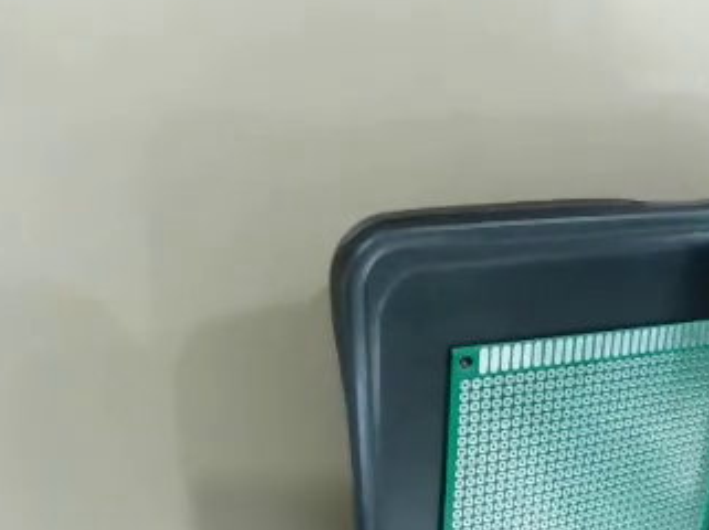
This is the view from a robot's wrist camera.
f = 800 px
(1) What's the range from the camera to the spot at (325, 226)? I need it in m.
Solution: Roughly 0.145 m.
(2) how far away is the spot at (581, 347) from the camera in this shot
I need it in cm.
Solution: Roughly 15.1 cm.
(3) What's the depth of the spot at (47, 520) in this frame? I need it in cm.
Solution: Roughly 14.4 cm.
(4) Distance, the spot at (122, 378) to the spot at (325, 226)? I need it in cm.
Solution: Roughly 4.7 cm.
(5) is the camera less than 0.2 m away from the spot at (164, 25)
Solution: Yep.
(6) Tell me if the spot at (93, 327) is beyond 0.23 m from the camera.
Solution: Nope.
